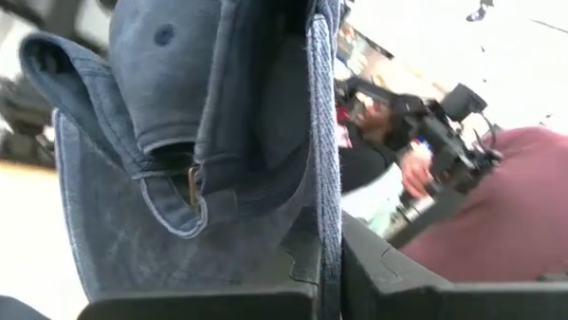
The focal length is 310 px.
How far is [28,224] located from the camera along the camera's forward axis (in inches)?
19.26

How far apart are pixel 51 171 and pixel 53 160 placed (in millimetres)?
28

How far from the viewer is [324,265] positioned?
80mm

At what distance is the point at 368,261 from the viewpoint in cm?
6.6

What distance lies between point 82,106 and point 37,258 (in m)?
0.442

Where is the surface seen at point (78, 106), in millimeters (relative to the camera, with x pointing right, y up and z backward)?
(-101, 26, -152)

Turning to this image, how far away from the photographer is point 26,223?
1.603 feet

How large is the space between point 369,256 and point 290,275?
0.020 meters

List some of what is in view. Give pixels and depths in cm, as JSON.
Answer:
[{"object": "hat", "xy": [323, 218], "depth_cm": 8.2}]

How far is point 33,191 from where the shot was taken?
538mm

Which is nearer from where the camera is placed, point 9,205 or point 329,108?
point 329,108

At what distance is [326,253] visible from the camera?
81mm

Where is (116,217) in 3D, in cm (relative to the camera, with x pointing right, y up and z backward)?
(-8.7, -3.0, -16.0)

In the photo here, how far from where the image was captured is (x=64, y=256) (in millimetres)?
484

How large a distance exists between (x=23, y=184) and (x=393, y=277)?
2.203 ft

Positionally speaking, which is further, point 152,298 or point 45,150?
point 45,150

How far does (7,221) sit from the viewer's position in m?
0.475

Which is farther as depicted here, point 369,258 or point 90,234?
point 90,234
